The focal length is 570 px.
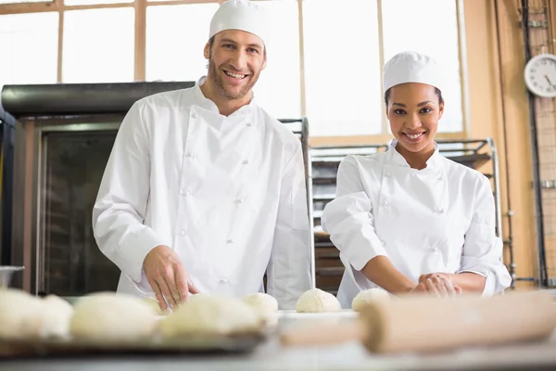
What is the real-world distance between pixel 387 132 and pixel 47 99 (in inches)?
142

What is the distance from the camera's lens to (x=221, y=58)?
172cm

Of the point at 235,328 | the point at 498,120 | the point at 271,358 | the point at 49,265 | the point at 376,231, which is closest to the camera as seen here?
the point at 271,358

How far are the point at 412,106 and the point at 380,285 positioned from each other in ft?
1.66

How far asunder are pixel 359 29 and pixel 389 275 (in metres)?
4.57

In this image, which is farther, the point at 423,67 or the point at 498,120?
the point at 498,120

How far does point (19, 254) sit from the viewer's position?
2432 mm

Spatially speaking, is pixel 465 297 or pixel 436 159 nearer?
pixel 465 297

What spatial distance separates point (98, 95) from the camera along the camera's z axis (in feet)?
8.15

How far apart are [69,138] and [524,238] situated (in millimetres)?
4057

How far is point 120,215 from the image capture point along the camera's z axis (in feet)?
5.10

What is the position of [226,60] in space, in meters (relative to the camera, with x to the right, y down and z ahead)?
(-0.15, -0.37, 1.71)

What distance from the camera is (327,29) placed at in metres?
5.59

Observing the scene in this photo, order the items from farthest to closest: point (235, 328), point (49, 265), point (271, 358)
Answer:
point (49, 265) → point (235, 328) → point (271, 358)

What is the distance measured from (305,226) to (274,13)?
14.3 feet

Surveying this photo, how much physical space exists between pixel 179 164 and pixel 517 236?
13.7 ft

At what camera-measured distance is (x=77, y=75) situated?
18.6ft

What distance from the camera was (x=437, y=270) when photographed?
1.51 meters

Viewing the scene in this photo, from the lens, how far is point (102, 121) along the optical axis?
8.35 feet

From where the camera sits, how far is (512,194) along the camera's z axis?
16.7 ft

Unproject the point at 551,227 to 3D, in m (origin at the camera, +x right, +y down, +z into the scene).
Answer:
(2.39, 0.37, 4.98)

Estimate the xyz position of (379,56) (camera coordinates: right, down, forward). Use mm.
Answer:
(978, -1246, 5496)

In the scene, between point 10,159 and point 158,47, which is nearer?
point 10,159
